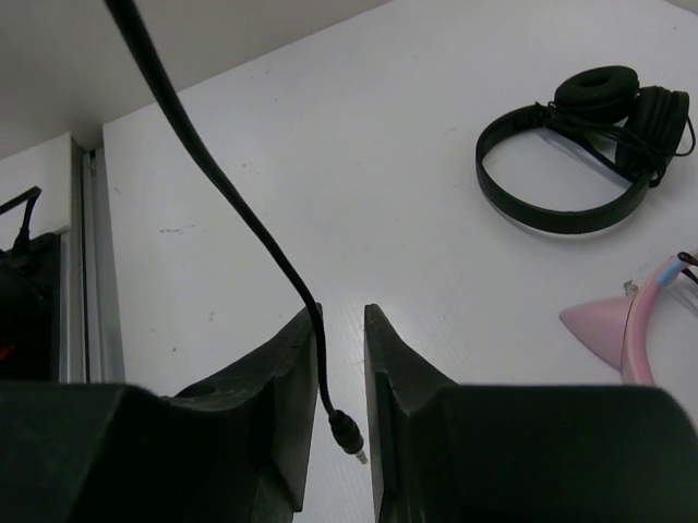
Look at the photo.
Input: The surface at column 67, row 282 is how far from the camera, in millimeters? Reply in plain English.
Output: The image puts the surface at column 67, row 282 at a depth of 429 mm.
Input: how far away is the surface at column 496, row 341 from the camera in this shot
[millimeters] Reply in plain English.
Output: Relative to the camera, the surface at column 496, row 341 sits at a depth of 312 mm.
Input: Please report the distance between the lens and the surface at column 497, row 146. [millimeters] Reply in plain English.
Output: The surface at column 497, row 146 is at a depth of 422 mm.
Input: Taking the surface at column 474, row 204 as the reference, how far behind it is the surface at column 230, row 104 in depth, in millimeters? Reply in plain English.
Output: The difference in camera distance, the surface at column 230, row 104 minus the surface at column 474, row 204, is 170 mm.
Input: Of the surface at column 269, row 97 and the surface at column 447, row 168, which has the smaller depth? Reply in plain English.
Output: Between the surface at column 447, row 168 and the surface at column 269, row 97, the nearer to the camera turns out to be the surface at column 447, row 168.
